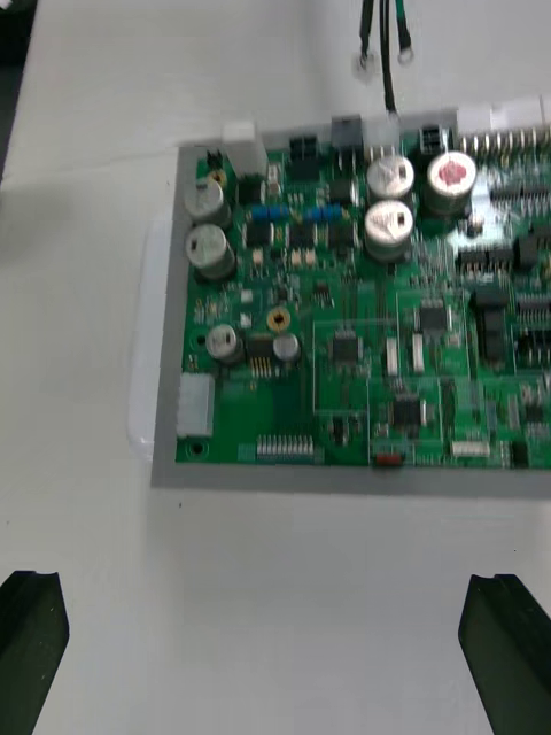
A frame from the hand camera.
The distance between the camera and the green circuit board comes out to 0.178 m.
